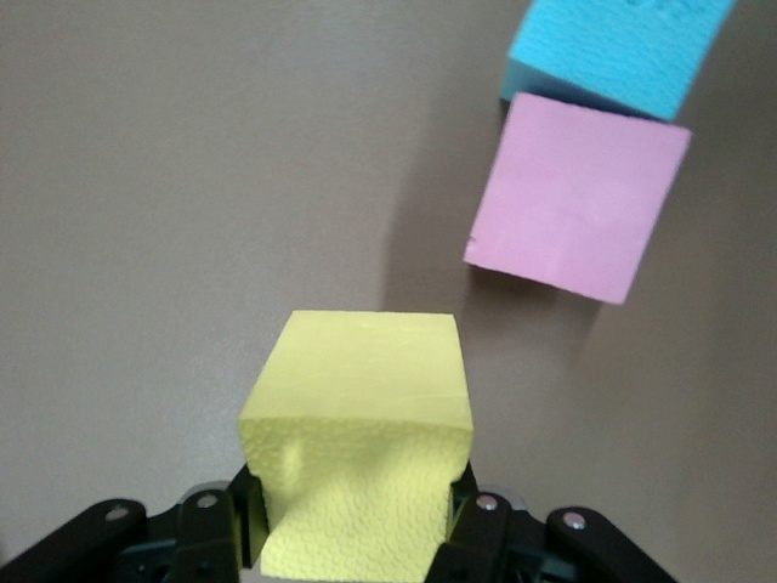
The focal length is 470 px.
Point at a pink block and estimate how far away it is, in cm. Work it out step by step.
Pixel: (580, 179)
Edges: (551, 284), (602, 113)
Size in the image = sqrt((602 - 551)**2 + (284 - 113)**2) = 178 px
Real size ~ 6.1 cm
Depth = focal length * real size / size in the image = 470 * 6.1 / 178 = 16.1 cm
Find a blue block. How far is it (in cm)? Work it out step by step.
Pixel: (611, 55)
Edges: (508, 60), (702, 60)
Size in the image = 702 - 508 = 194 px
Real size ~ 6.2 cm
Depth = focal length * real size / size in the image = 470 * 6.2 / 194 = 15.0 cm
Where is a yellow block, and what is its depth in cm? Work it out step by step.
Pixel: (355, 424)
Edges: (242, 443), (469, 449)
Size in the image = sqrt((469 - 242)**2 + (449 - 443)**2) = 227 px
Real size ~ 5.8 cm
Depth = focal length * real size / size in the image = 470 * 5.8 / 227 = 12.0 cm
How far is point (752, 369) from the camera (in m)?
0.234
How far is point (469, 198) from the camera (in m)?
0.226
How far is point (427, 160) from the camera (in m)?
0.223
